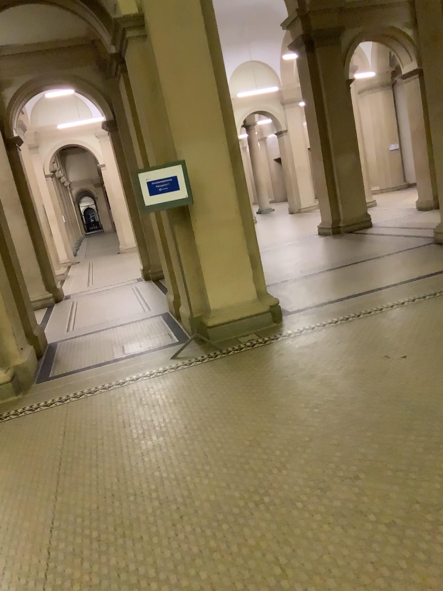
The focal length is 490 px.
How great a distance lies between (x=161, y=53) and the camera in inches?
181

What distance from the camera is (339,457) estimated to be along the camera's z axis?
2549 mm

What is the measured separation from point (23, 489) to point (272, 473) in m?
1.48

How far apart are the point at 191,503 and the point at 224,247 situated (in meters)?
2.96

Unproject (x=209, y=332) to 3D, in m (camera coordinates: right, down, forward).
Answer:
(-0.10, 0.43, 4.80)

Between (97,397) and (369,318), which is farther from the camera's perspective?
(369,318)

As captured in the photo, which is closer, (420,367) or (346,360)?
(420,367)

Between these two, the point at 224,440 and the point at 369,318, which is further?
the point at 369,318

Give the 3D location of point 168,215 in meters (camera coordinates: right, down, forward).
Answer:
(-0.52, -0.75, 4.92)

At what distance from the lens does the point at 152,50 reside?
181 inches

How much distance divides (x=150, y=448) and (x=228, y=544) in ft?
3.56

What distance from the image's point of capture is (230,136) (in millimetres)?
4938

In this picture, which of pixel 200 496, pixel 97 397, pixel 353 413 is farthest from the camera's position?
pixel 97 397

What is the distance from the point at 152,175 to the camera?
458cm

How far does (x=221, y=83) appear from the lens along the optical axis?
488 centimetres

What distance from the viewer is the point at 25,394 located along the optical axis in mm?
4520

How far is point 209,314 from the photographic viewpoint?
495 cm

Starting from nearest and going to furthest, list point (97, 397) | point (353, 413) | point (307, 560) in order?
point (307, 560) < point (353, 413) < point (97, 397)

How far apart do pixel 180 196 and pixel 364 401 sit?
8.42 feet

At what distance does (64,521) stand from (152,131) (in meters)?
3.75

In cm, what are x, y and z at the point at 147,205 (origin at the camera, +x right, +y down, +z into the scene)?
(-69, -79, 465)

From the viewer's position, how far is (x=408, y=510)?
2072mm

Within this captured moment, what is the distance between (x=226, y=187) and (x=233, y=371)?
1.90 metres
